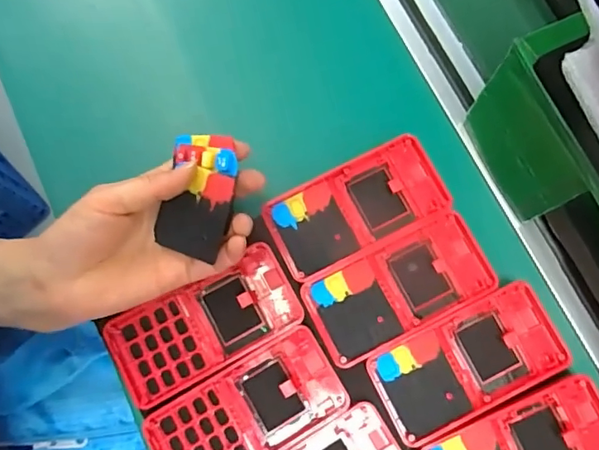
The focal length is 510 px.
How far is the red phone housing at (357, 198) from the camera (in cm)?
35.2
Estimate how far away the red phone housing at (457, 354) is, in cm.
32.8
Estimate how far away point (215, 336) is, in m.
0.33
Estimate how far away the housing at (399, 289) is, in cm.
33.9
